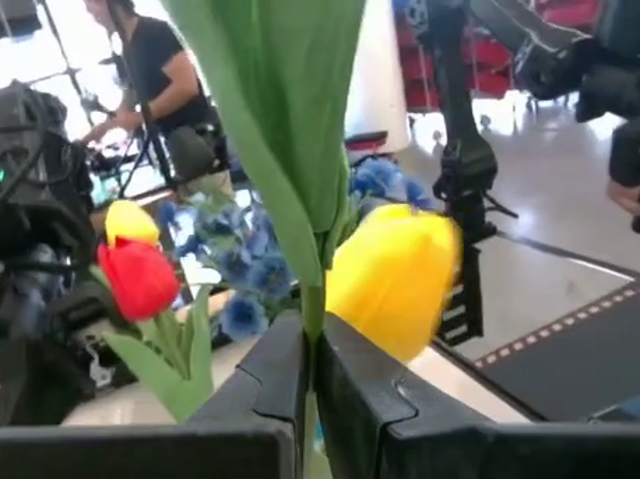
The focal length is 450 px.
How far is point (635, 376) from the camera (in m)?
1.406
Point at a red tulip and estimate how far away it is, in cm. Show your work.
Position in the image: (137, 267)
Edges: (110, 288), (168, 261)
Apparent size = sqrt((168 - 110)**2 + (288 - 261)**2) = 64 px
Real size ~ 3.1 cm
Distance = focal length * real size / apparent size = 450 * 3.1 / 64 = 21.8 cm
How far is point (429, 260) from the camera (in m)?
0.112
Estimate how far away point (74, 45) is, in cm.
378.6
